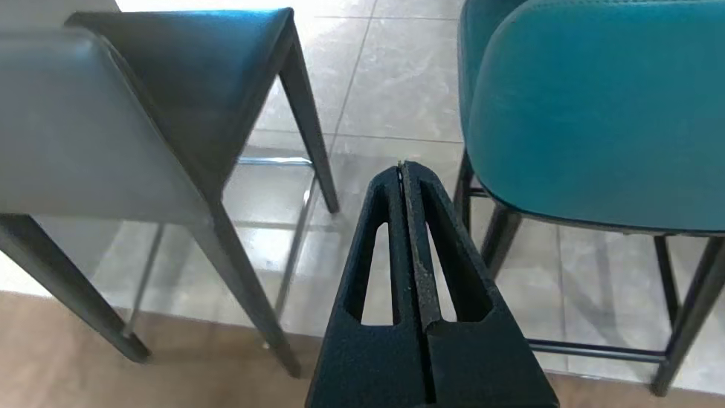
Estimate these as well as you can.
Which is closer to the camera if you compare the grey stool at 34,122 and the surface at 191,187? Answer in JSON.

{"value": "grey stool at 34,122"}

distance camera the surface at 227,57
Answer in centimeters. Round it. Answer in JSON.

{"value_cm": 68}

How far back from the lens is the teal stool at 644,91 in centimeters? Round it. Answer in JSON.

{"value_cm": 32}

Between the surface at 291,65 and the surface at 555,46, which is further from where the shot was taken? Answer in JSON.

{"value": "surface at 291,65"}

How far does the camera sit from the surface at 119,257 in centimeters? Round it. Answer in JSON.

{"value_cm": 118}

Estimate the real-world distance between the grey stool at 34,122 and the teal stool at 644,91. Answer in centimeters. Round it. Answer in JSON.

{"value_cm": 51}

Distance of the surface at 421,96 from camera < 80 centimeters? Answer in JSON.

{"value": false}

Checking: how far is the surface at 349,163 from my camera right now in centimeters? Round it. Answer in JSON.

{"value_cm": 128}

